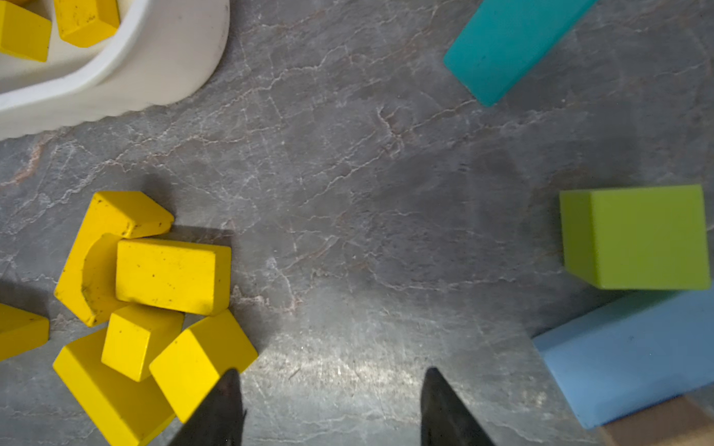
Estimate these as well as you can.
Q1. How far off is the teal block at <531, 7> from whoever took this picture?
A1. Roughly 0.122 m

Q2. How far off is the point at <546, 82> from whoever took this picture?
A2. Roughly 0.147 m

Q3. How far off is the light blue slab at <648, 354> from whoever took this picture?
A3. Roughly 0.134 m

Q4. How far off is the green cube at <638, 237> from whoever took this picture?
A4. Roughly 0.118 m

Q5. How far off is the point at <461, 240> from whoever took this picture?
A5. Roughly 0.157 m

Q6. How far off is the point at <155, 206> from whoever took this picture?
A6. Roughly 0.180 m

